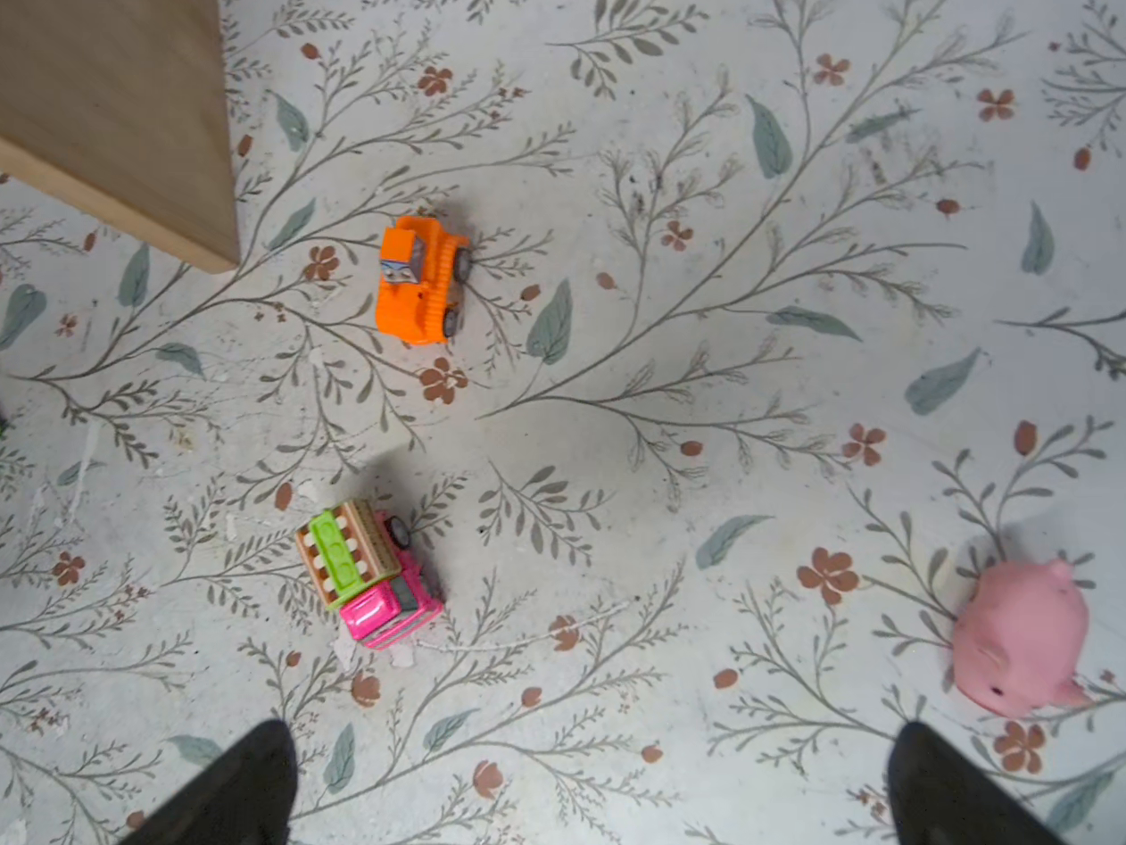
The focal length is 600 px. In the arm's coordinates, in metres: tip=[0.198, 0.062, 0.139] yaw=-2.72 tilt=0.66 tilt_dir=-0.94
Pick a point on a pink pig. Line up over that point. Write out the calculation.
Pink pig: at (1020, 631)
Spot straight below the gripper: (642, 620)
Gap right in the image ≈ 0.116 m
Gap up in the image ≈ 0.003 m
Image right, in the arm's axes = (cos(yaw), sin(yaw)) = (cos(-2.72), sin(-2.72)) = (-0.912, -0.409)
Image up, in the arm's axes = (-sin(yaw), cos(yaw)) = (0.409, -0.912)
Move = gap right × image right + gap up × image up = 0.116 × (-0.912, -0.409) + 0.003 × (0.409, -0.912) = (-0.105, -0.050) m
Target = tip + move = (0.198, 0.062) + (-0.105, -0.050) = (0.093, 0.012) m
Length of the move = √((-0.105)² + (-0.050)²) = 0.116 m
Lined up before moving (within 0.02 m)? 0.116 ≥ 0.02, so no
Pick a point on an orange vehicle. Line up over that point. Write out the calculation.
Orange vehicle: at (425, 259)
Spot straight below the gripper: (642, 620)
Gap right in the image ≈ -0.078 m
Gap up in the image ≈ 0.126 m
Image right, in the arm's axes = (cos(yaw), sin(yaw)) = (cos(-2.72), sin(-2.72)) = (-0.912, -0.409)
Image up, in the arm's axes = (-sin(yaw), cos(yaw)) = (0.409, -0.912)
Move = gap right × image right + gap up × image up = -0.078 × (-0.912, -0.409) + 0.126 × (0.409, -0.912) = (0.123, -0.083) m
Target = tip + move = (0.198, 0.062) + (0.123, -0.083) = (0.321, -0.021) m
Length of the move = √(0.123² + (-0.083)²) = 0.148 m
Lined up before moving (within 0.02 m)? 0.148 ≥ 0.02, so no
